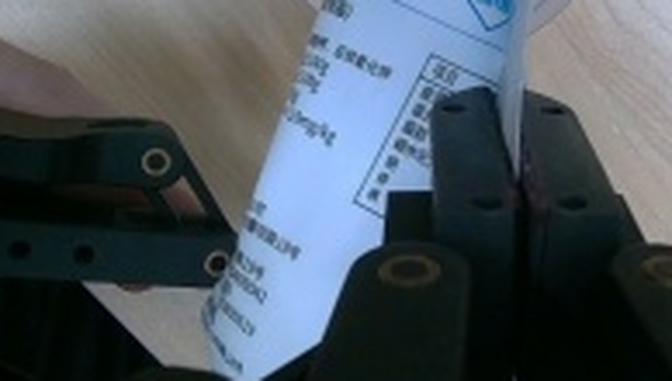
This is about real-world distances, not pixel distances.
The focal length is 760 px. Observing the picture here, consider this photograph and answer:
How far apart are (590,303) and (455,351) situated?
0.023m

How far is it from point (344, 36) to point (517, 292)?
66 millimetres

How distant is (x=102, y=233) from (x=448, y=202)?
0.077 m

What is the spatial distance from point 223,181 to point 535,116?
0.176 meters

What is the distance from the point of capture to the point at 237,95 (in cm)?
26.3

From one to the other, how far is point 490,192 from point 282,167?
0.068 m

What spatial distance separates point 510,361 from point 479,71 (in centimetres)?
5.6

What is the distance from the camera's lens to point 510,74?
0.109 meters

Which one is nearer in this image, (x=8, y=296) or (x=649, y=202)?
(x=649, y=202)

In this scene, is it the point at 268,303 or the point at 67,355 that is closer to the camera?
the point at 268,303

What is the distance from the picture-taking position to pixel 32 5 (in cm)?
26.3

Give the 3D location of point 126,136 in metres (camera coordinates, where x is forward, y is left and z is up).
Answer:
(0.135, 0.036, 0.010)

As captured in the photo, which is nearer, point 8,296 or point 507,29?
point 507,29

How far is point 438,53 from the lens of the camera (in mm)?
125

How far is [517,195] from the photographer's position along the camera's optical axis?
0.280 feet

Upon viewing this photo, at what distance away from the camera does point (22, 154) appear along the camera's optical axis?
13.1 cm

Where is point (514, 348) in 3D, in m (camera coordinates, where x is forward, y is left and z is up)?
(0.084, -0.020, -0.018)

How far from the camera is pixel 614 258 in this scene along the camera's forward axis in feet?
0.246

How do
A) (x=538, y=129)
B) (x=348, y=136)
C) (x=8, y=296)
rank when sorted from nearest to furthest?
(x=538, y=129) < (x=348, y=136) < (x=8, y=296)

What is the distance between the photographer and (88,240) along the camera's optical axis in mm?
137

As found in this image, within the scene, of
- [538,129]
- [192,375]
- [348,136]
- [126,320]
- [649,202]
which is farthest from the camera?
[126,320]

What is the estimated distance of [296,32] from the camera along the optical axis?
25.8 cm

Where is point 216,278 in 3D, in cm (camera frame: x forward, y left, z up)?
(14.6, 2.2, -1.6)
